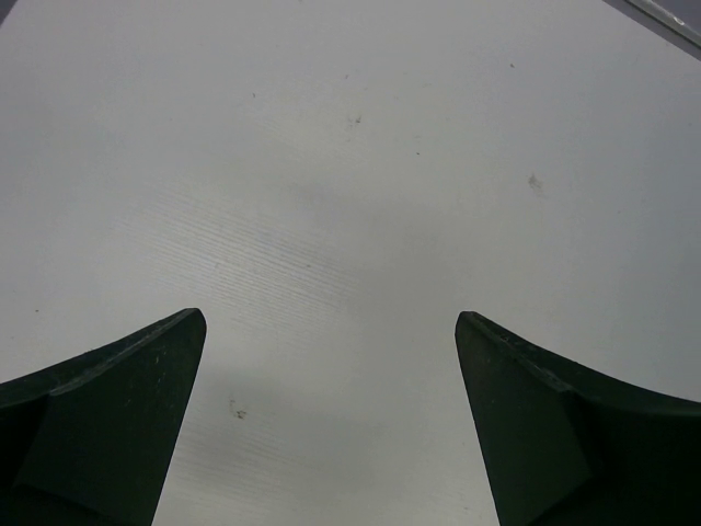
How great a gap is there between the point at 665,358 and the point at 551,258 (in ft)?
0.551

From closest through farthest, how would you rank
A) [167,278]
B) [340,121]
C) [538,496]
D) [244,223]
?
[538,496]
[167,278]
[244,223]
[340,121]

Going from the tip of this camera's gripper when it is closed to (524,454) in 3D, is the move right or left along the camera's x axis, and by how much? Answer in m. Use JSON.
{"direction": "right", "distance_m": 0.044}

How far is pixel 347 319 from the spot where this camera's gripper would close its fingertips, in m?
0.216

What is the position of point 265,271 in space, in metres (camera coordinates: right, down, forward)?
(-0.066, 0.001, 0.353)

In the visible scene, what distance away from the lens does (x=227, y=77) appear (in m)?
0.368

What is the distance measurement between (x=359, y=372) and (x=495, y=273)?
6.36 inches

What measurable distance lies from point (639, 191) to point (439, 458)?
1.187ft

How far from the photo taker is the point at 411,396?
1.208 feet

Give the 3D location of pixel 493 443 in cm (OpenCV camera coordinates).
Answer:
(3.9, 4.6, 11.3)

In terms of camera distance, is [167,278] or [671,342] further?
[671,342]

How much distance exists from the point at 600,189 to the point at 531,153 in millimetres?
89

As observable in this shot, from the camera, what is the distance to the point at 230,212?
0.352m

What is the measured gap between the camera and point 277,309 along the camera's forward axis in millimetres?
350

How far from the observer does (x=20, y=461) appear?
0.225 ft

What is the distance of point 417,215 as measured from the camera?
15.54 inches

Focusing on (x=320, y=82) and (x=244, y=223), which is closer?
(x=244, y=223)

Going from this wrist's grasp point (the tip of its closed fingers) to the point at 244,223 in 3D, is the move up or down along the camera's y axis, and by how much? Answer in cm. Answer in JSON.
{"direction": "up", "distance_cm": 5.6}

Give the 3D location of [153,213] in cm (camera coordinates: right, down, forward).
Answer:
(-15.2, -4.5, 33.7)

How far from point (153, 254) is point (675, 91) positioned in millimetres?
601

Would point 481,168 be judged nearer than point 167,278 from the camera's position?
No

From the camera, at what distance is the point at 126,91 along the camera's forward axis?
0.345 m

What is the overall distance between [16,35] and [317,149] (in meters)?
0.248

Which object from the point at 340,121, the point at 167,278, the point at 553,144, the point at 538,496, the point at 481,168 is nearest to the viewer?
the point at 538,496

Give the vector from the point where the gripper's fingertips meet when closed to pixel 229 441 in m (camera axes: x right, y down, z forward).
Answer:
(-0.084, 0.114, 0.177)

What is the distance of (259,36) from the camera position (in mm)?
381

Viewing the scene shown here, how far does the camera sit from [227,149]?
1.178ft
